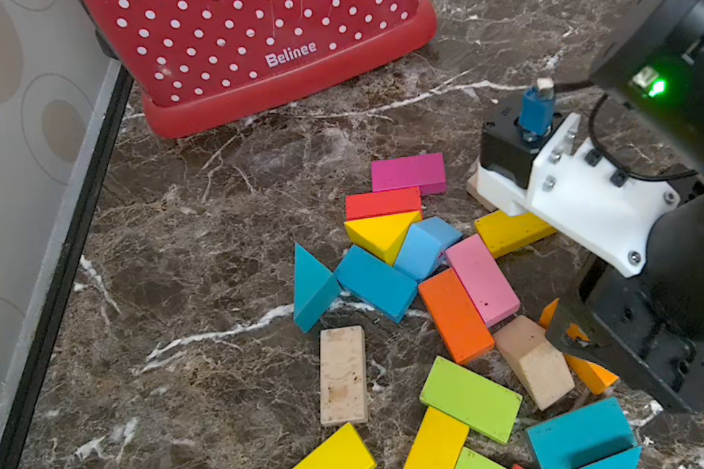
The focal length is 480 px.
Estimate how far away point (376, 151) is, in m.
0.425
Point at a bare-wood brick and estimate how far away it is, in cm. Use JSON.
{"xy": [342, 374], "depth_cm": 32.6}
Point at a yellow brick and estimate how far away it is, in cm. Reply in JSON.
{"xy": [427, 464], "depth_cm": 29.7}
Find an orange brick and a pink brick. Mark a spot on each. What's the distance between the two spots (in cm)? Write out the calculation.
Orange brick: pixel (456, 315), depth ≈ 33.7 cm
Pink brick: pixel (483, 279), depth ≈ 34.6 cm
Difference across the image ≈ 3.0 cm
Depth difference = 34.6 - 33.7 = 0.9 cm
Total distance = sqrt(difference across the image^2 + depth difference^2) = sqrt(3.0^2 + 0.9^2) = 3.1 cm
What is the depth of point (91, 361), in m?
0.364
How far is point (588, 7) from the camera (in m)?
0.478
